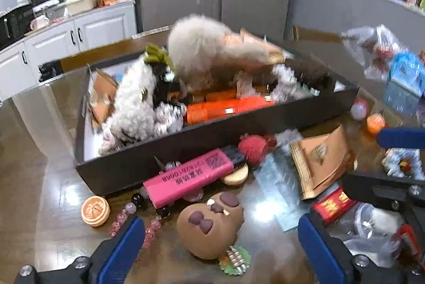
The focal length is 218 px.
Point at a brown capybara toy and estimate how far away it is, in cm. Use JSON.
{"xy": [212, 222], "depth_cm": 11.3}
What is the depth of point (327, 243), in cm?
8.0
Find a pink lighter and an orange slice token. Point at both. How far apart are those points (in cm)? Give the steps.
Pink lighter: pixel (189, 177), depth ~ 15.1 cm
Orange slice token: pixel (96, 211), depth ~ 14.0 cm
Gap in the image plane ~ 7.6 cm
Depth gap = 15.1 - 14.0 = 1.1 cm
Total distance = sqrt(gap in the image plane**2 + depth gap**2) = sqrt(7.6**2 + 1.1**2) = 7.7 cm
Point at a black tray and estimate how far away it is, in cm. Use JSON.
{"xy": [192, 146], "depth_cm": 16.5}
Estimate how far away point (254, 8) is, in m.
1.067
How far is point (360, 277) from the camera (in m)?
0.057
